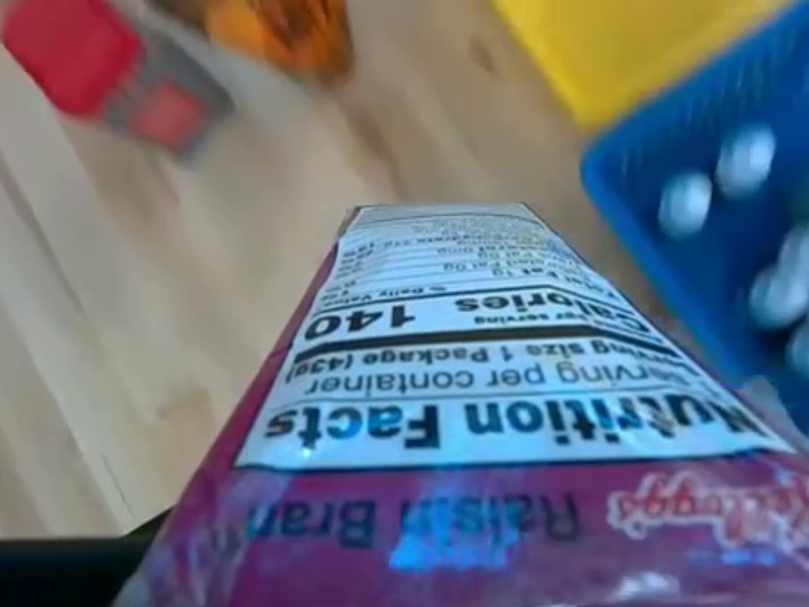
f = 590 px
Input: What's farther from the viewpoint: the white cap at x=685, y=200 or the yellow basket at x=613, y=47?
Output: The yellow basket.
